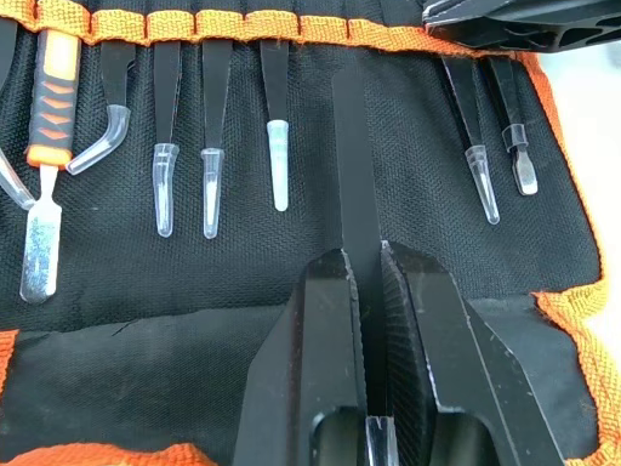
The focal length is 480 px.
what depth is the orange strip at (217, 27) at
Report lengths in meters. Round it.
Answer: 0.15 m
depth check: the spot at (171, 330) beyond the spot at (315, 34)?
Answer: no
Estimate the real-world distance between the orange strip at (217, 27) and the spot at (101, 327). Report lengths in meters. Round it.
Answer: 0.09 m
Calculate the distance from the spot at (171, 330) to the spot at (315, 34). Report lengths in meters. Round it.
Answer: 0.10 m
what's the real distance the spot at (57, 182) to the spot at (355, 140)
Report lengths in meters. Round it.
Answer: 0.08 m
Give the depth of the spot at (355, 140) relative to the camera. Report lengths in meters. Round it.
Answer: 0.12 m
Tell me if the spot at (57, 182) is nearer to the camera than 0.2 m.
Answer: yes
